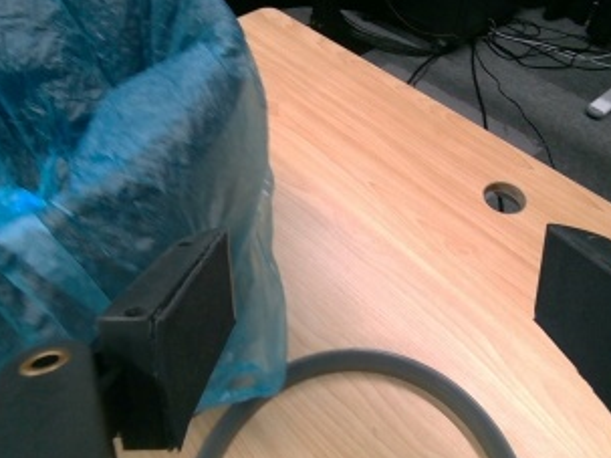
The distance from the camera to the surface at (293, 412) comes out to 36.5 centimeters.
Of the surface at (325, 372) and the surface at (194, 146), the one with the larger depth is the surface at (325, 372).
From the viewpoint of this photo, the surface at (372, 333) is 40.1 centimeters away.
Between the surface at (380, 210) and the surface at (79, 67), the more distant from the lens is the surface at (380, 210).
